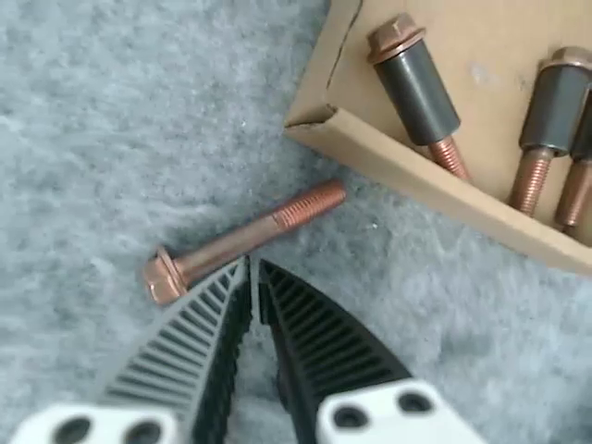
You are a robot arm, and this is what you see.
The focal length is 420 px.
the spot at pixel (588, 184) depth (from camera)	20 centimetres.
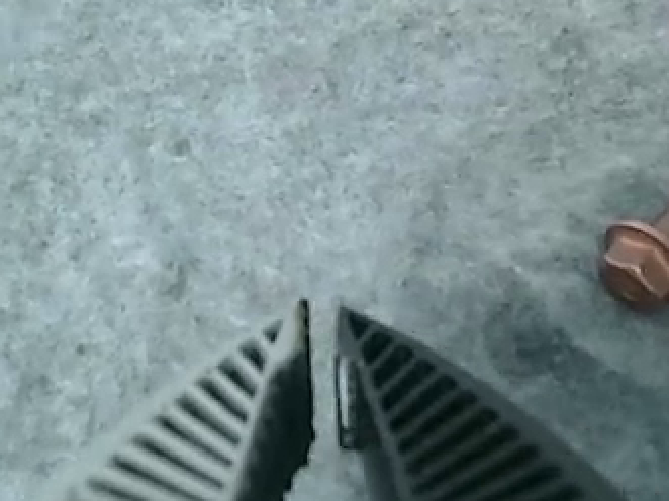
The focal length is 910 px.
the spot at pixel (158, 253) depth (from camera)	19 centimetres.
